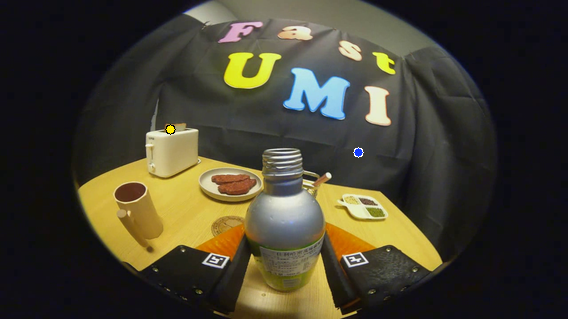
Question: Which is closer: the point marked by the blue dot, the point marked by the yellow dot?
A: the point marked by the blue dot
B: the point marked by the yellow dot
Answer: B

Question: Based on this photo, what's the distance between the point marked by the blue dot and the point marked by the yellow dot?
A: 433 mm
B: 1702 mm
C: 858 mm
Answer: C

